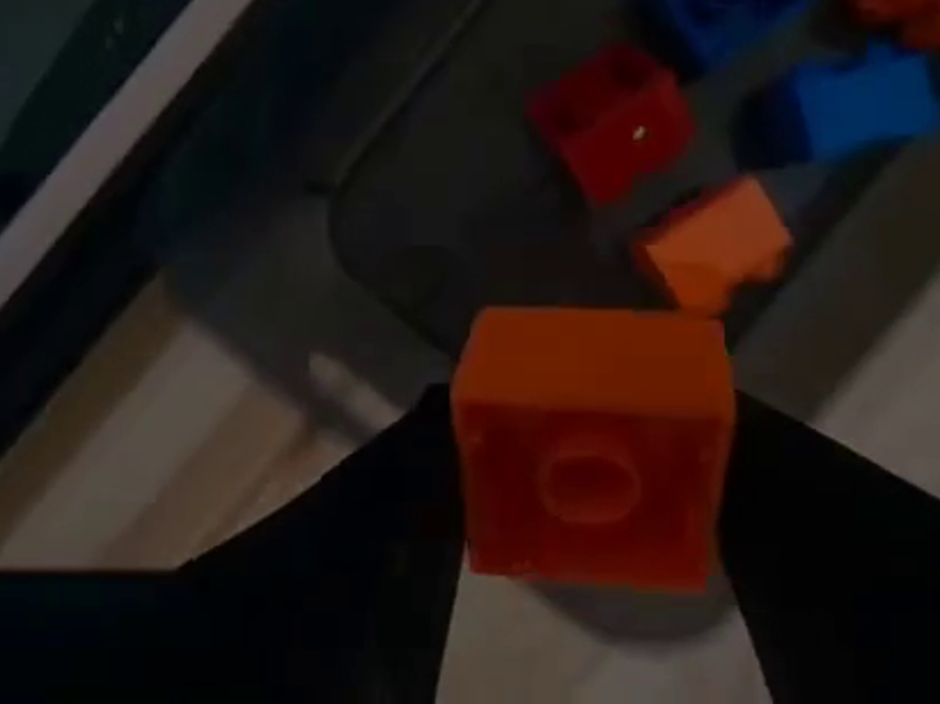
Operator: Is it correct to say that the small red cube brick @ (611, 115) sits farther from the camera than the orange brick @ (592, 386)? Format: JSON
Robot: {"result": "yes"}
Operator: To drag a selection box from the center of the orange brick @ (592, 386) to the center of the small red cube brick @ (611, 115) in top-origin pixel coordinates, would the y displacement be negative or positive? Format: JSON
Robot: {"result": "negative"}
